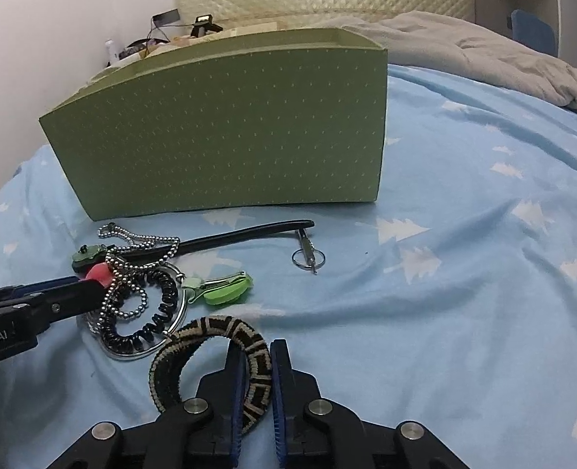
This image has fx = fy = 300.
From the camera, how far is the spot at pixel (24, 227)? It's roughly 23.8 centimetres from the lens.
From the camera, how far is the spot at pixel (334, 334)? It's roughly 12.7 centimetres from the lens.
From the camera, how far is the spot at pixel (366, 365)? It's roughly 11.4 centimetres from the lens.
